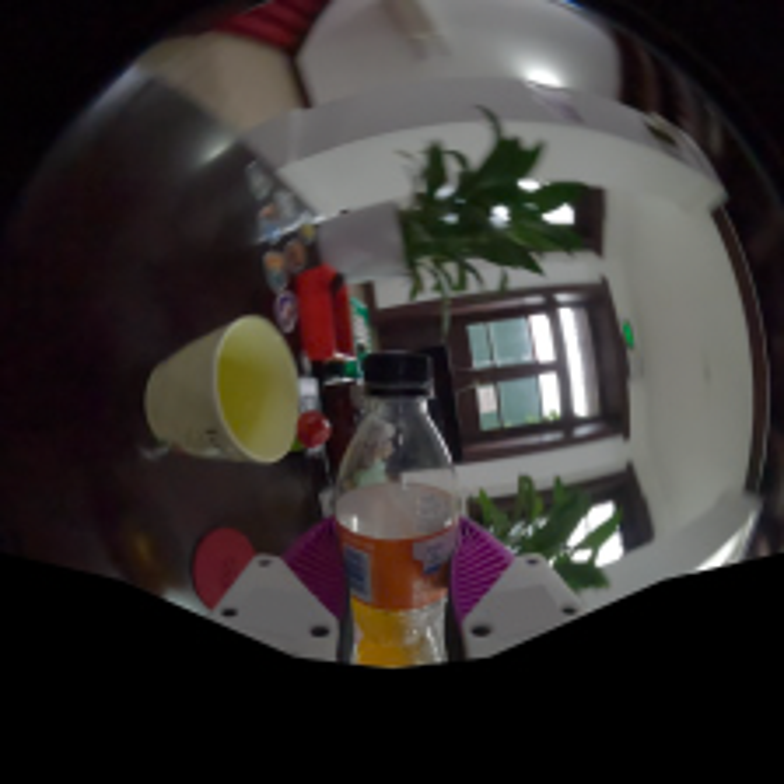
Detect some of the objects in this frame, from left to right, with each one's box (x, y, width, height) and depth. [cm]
- yellow paper cup: [144, 315, 154, 147]; 22.1 cm
- red round coaster: [192, 528, 64, 81]; 20.6 cm
- red ball: [298, 410, 34, 38]; 22.6 cm
- white plant pot: [318, 203, 92, 81]; 51.2 cm
- green potted plant: [318, 108, 266, 210]; 47.6 cm

